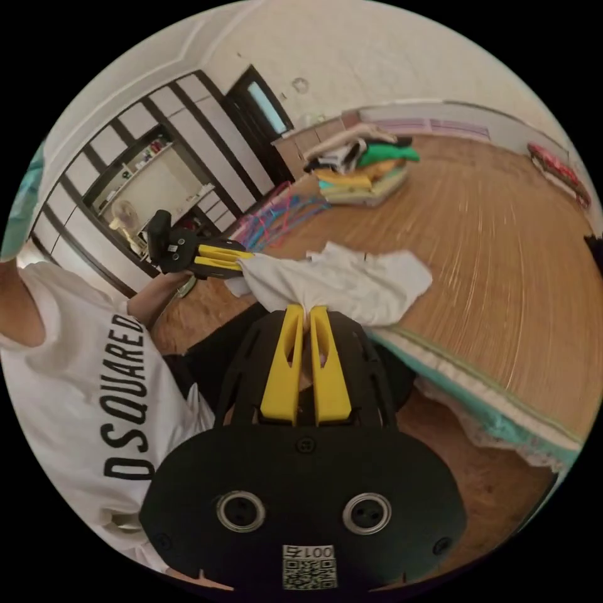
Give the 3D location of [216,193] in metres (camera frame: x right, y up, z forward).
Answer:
(-1.381, 1.834, 2.305)

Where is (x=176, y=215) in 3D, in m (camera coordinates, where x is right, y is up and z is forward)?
(-2.098, 1.526, 2.259)

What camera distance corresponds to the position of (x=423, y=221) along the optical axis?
399 millimetres

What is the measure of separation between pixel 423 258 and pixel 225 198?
10.138 ft

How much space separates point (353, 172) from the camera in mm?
443

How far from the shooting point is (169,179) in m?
1.95

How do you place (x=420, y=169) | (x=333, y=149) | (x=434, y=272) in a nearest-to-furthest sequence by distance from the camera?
1. (x=434, y=272)
2. (x=333, y=149)
3. (x=420, y=169)

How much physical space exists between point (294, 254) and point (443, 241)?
0.44 metres

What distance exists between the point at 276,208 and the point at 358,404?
37.37 inches

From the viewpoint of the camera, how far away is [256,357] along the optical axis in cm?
7.9

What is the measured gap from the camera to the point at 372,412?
0.186 ft

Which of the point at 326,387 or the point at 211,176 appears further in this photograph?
the point at 211,176

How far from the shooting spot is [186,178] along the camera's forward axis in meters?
2.13

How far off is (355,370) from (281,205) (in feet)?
3.08

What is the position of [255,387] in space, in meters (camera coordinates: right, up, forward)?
(-0.019, -0.033, 0.066)

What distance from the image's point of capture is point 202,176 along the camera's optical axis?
6.974 feet

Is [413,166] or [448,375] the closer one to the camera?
[448,375]

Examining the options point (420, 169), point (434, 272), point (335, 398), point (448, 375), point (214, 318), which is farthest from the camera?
point (214, 318)

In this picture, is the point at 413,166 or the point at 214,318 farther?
the point at 214,318

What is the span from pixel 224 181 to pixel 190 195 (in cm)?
67.9

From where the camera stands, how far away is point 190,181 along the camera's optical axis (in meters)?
2.19

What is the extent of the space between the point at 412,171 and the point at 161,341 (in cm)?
308.1

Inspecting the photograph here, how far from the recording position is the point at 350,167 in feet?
1.30
